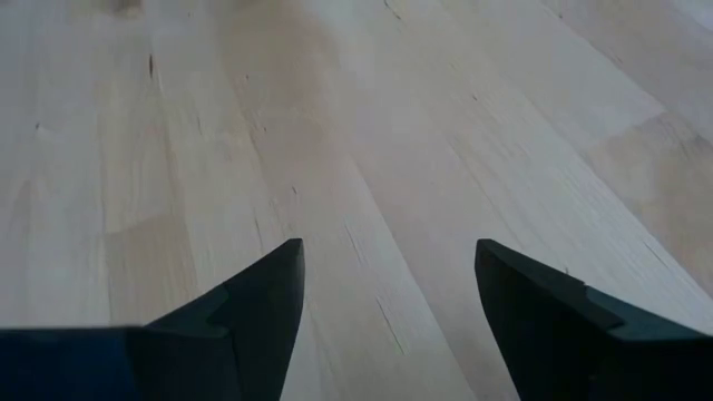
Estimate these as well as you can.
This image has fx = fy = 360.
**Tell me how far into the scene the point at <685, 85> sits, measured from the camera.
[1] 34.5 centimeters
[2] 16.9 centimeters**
[2] 16.9 centimeters

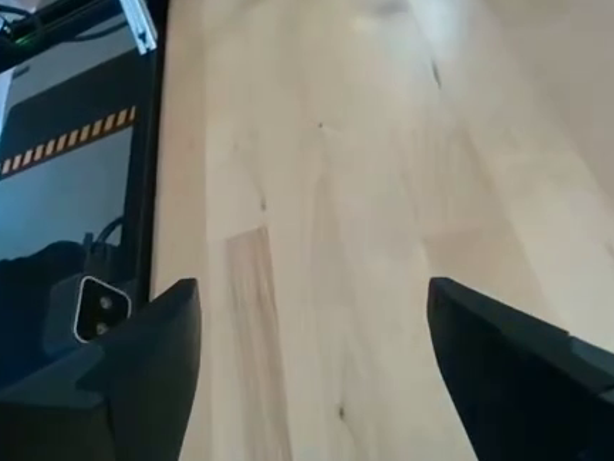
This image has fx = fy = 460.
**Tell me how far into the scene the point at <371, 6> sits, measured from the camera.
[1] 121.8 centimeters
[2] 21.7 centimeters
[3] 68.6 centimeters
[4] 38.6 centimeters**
[4] 38.6 centimeters

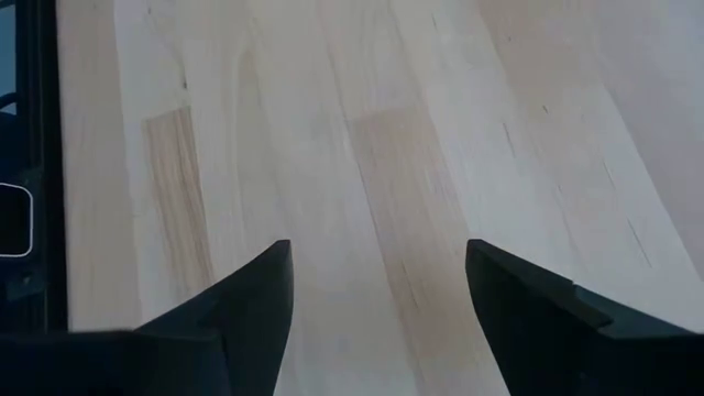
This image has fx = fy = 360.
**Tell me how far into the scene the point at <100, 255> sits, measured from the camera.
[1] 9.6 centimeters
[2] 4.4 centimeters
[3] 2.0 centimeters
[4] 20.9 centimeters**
[4] 20.9 centimeters

